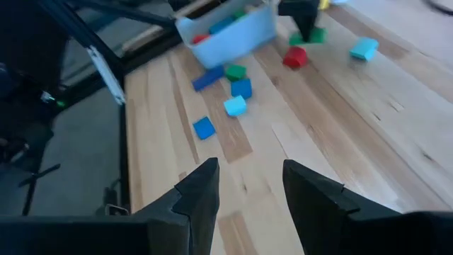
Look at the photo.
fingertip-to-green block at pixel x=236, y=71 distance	36.9 centimetres.
